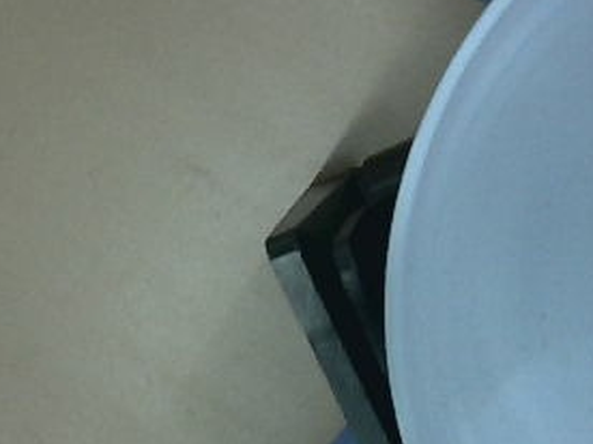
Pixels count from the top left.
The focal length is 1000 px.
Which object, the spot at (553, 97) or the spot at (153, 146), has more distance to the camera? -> spot at (153, 146)
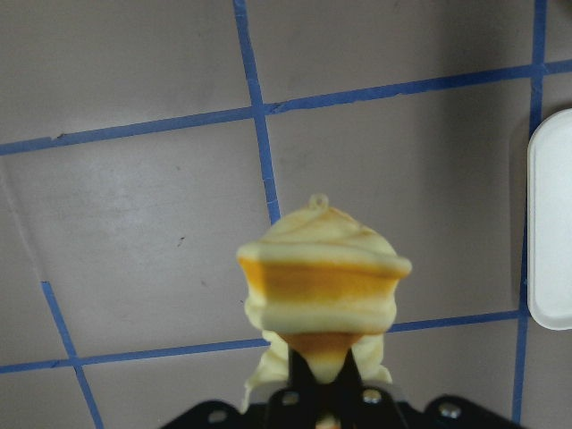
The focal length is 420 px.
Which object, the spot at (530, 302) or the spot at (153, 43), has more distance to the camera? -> spot at (530, 302)
